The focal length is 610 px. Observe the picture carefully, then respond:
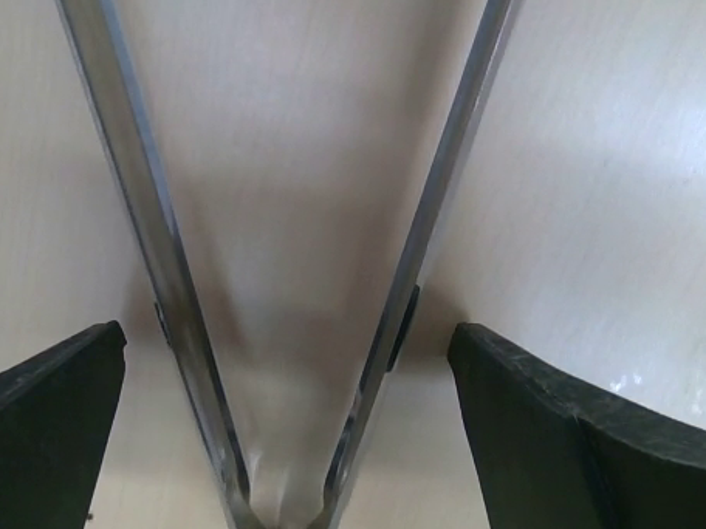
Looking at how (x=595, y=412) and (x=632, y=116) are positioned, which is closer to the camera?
(x=595, y=412)

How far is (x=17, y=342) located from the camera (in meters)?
0.158

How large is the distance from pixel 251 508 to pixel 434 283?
0.279ft

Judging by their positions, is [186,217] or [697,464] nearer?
[697,464]

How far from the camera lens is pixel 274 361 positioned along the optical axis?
157mm

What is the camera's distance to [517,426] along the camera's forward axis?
10.9 cm

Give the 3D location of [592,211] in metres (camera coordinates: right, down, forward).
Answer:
(0.055, -0.012, 0.143)

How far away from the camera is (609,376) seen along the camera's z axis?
156 millimetres

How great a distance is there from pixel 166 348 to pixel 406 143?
0.081 meters

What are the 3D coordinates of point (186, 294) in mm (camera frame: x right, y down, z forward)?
(-42, 8, 152)

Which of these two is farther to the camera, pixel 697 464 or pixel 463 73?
pixel 463 73

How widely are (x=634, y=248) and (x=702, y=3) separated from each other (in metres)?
0.053

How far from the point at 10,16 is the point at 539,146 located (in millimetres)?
123

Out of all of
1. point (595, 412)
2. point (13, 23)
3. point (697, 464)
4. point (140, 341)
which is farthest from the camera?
point (140, 341)

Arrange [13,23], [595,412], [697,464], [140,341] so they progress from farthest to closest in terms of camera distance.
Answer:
[140,341] → [13,23] → [595,412] → [697,464]

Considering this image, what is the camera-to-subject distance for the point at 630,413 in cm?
9.1

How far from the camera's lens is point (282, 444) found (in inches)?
6.49

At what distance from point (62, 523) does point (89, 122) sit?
0.088 m

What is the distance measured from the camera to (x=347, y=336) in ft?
0.506

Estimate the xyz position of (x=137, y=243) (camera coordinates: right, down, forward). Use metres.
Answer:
(-0.054, -0.005, 0.148)

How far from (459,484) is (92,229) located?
11.9 cm

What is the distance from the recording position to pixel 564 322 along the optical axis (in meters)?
0.151

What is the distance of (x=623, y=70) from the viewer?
133 millimetres
